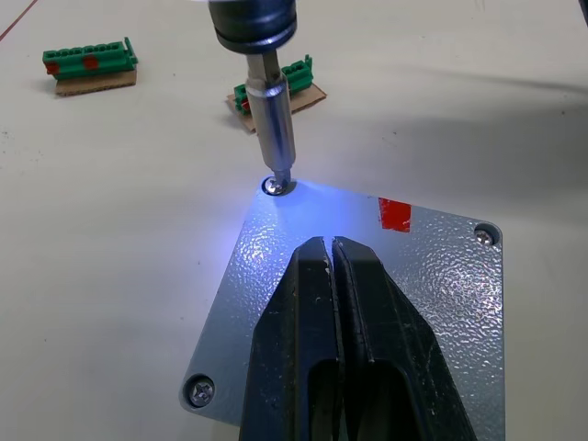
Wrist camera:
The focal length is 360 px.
Does the camera see the spot at pixel (279, 258) from a shorter distance than the spot at pixel (89, 276)? (yes/no)
Answer: yes
Does the camera see the spot at pixel (540, 270) from a shorter distance than the spot at pixel (239, 345)? (yes/no)
Answer: no
Does the camera see the spot at pixel (73, 62) from a shorter distance than the spot at pixel (302, 237)? (yes/no)
Answer: no
how far away is the spot at pixel (237, 361) from the camera in this shot
Measure in millimeters. Number only.
Answer: 84
Report the point-to-point distance between the spot at pixel (239, 345) and the spot at pixel (279, 258). Measure in millimeters. Number only.
Answer: 25
